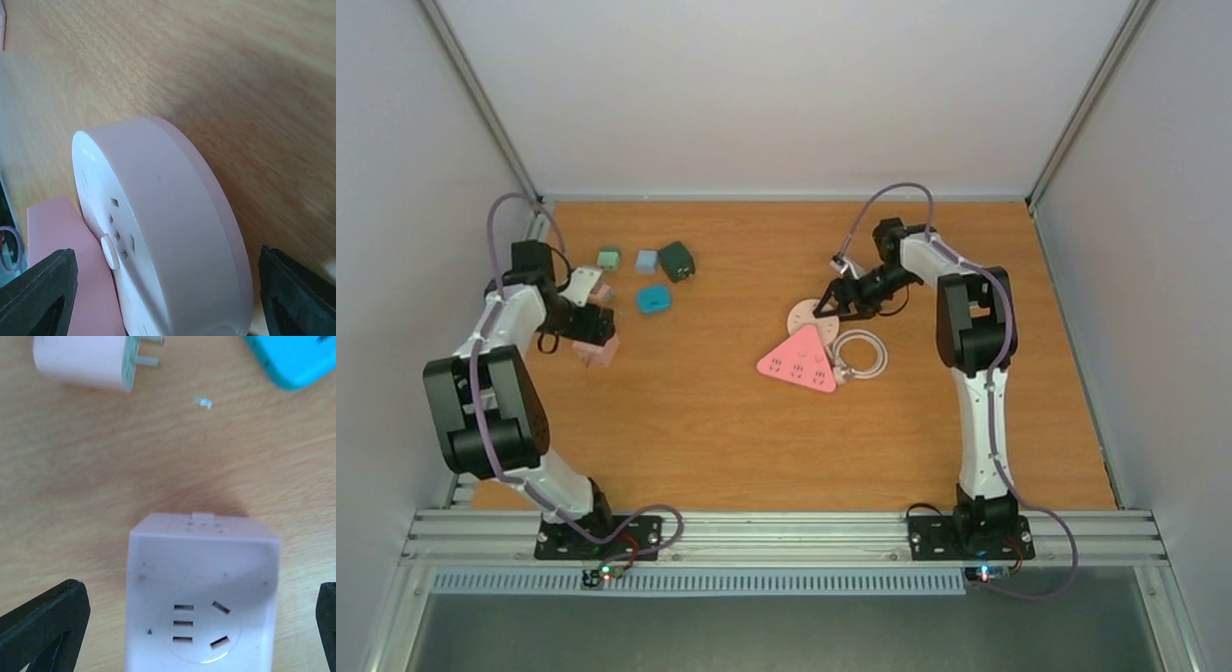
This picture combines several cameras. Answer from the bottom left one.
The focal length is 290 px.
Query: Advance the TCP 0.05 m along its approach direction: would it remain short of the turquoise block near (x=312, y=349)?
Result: yes
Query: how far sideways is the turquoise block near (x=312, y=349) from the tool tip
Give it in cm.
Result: For the turquoise block near (x=312, y=349): 5.6 cm right.
